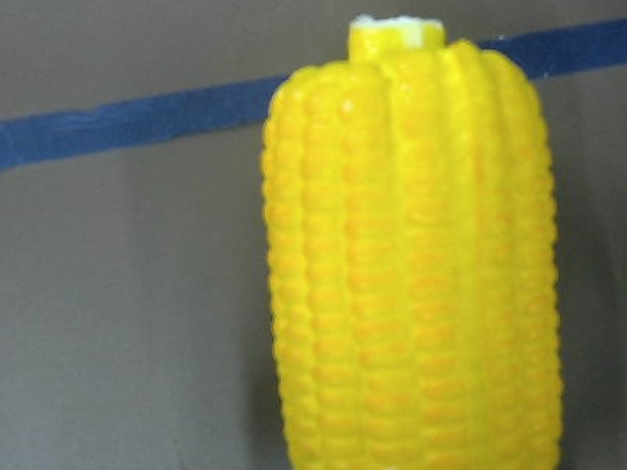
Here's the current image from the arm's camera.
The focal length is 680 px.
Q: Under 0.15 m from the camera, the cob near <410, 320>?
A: yes
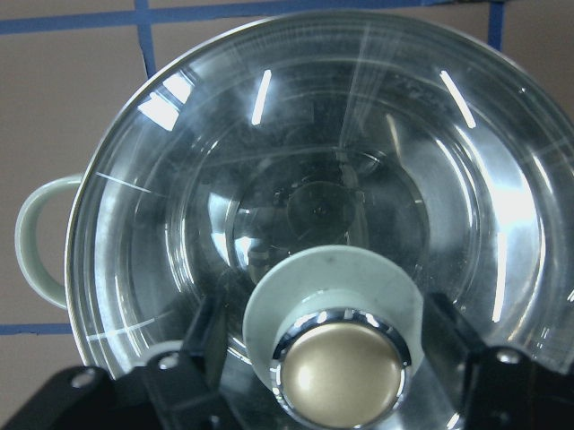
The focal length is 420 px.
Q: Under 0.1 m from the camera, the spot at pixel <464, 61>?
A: no
